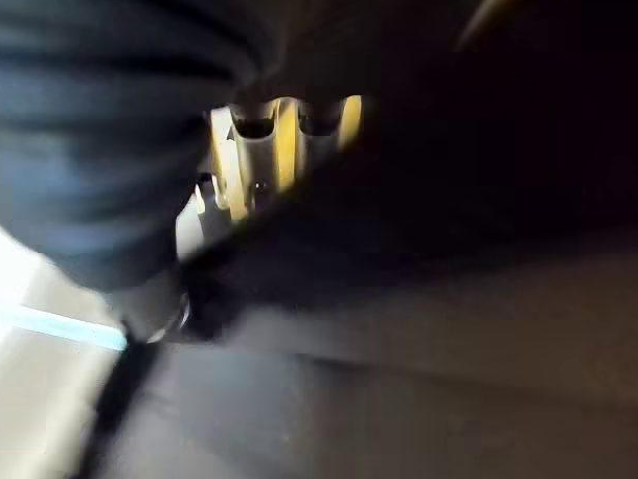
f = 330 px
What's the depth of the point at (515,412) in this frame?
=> Depth: 9.5 cm.
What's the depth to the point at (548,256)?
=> The depth is 9.9 cm.
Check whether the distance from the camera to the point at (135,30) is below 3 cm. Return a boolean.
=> false
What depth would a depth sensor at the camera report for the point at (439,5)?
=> Roughly 10.0 cm from the viewpoint.
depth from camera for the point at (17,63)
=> Roughly 4.5 cm.
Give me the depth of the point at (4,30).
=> Close to 4.2 cm.
